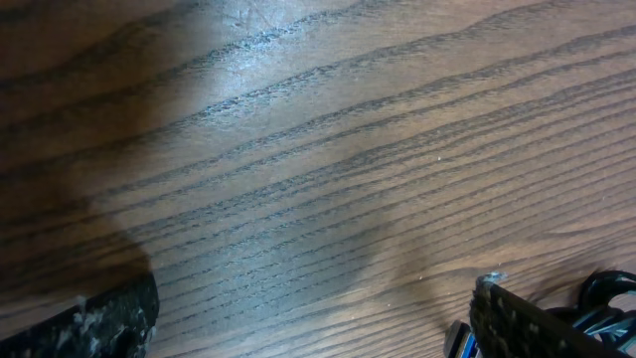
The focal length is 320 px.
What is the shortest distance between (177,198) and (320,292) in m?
0.07

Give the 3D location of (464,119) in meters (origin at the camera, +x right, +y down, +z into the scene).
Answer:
(0.057, -0.024, 0.127)

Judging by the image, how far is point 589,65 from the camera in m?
0.14

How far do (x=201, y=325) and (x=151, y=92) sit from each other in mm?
80

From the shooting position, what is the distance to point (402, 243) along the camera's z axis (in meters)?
0.14

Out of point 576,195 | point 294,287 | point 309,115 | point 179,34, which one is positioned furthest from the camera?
point 576,195

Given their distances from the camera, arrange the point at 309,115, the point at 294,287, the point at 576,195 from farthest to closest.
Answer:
1. the point at 576,195
2. the point at 294,287
3. the point at 309,115

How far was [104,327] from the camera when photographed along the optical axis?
0.236 ft

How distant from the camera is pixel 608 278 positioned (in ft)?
0.72

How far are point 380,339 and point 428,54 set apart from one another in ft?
0.42

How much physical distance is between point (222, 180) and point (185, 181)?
1.0 centimetres

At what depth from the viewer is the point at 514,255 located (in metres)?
0.18

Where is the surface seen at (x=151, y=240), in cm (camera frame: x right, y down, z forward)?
(-5.0, 1.8, 9.5)

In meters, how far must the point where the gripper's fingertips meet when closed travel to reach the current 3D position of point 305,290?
0.03

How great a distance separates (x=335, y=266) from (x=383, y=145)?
0.165 feet

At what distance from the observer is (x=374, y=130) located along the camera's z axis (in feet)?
0.37

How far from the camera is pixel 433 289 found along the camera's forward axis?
158 mm

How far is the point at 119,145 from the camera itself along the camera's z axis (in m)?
0.08

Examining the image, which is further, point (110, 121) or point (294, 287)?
point (294, 287)

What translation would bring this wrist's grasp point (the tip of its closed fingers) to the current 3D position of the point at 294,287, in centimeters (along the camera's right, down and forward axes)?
(-0.8, 0.7, 2.8)

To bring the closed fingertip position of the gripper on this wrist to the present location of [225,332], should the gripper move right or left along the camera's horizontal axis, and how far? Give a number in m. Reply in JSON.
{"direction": "left", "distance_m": 0.033}

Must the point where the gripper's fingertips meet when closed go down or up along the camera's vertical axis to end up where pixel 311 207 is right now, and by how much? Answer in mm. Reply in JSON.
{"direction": "up", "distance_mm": 24}

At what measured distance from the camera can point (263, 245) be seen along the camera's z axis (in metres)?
0.11

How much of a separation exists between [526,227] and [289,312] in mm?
133

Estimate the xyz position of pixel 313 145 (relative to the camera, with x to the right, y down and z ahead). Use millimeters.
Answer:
(-2, -11, 105)

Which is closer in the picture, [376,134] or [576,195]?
[376,134]

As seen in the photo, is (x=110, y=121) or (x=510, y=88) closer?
(x=110, y=121)
